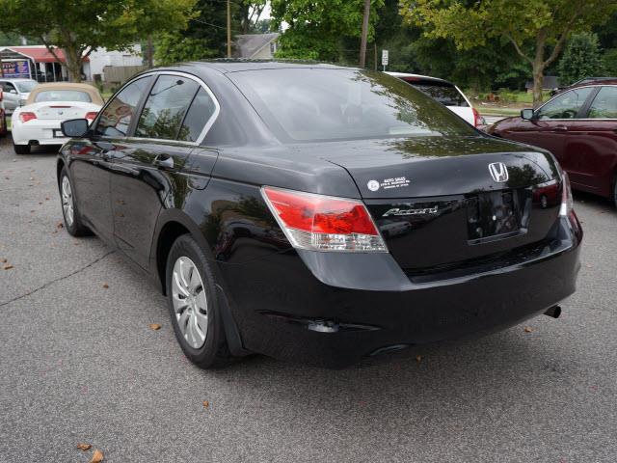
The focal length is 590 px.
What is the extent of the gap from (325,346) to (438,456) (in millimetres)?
700

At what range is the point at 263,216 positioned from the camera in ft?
8.46

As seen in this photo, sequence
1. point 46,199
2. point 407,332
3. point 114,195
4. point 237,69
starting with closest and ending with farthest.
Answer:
point 407,332 < point 237,69 < point 114,195 < point 46,199

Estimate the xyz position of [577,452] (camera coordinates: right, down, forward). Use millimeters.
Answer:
(1158, 951, 2557)

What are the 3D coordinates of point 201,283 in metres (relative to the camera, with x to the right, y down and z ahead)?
(-0.57, 0.27, 3.14)

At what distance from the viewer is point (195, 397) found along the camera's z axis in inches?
119

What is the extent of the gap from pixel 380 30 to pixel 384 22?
3.49 ft

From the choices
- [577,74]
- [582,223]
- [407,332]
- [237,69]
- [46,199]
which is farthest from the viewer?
[577,74]

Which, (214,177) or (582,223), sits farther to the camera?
(582,223)

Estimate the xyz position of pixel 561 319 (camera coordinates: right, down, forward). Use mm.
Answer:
(1710, 596, 4020)

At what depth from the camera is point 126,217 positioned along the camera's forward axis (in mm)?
4039

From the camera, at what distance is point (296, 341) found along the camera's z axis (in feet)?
8.32

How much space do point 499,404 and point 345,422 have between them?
791mm

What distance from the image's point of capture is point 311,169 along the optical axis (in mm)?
2490

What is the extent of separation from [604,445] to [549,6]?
15666 millimetres

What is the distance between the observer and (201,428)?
2.77 m

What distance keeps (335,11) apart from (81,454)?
30544 mm

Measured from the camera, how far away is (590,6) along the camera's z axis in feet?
50.8

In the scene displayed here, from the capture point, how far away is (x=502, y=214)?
2715 mm

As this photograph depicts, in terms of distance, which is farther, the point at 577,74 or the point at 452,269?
the point at 577,74

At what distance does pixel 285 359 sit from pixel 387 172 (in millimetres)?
935

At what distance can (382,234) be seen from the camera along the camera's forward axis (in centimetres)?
243

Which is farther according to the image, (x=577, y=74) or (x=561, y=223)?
(x=577, y=74)
